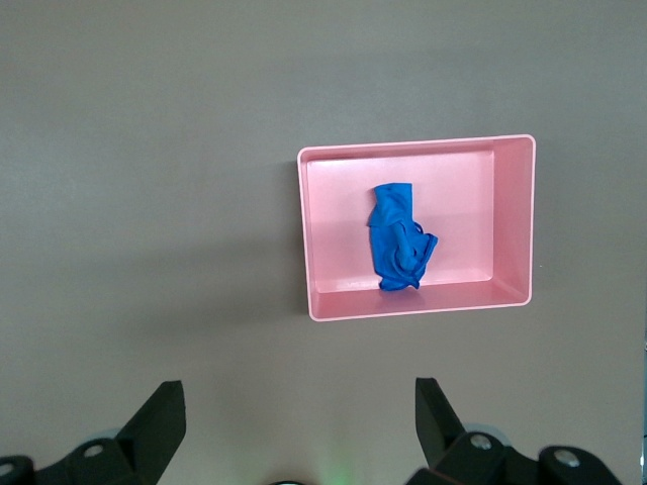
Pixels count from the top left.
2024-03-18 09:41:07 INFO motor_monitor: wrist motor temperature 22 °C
Prompt: Which sits closer to the camera, the spot at (580, 453) or the pink bin @ (460, 222), in this frame?
Response: The spot at (580, 453)

Prompt: Measure how far the pink bin @ (460, 222) and the spot at (561, 229) are from each other.
Response: 6.6 in

Prompt: Estimate the distance from the camera to the spot at (247, 115).
Response: 23.0 in

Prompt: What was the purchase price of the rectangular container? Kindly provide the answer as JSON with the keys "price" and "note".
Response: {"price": null, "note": "The price cannot be determined from the photo."}

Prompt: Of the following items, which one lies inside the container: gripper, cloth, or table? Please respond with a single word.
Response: Cloth

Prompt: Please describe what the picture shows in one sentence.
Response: The picture shows a crumpled blue cloth inside a pink rectangular bin on a plain grey surface, with black gripper parts visible along the bottom edge.

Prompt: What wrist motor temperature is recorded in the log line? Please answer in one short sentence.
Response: The recorded wrist motor temperature is 22 °C.

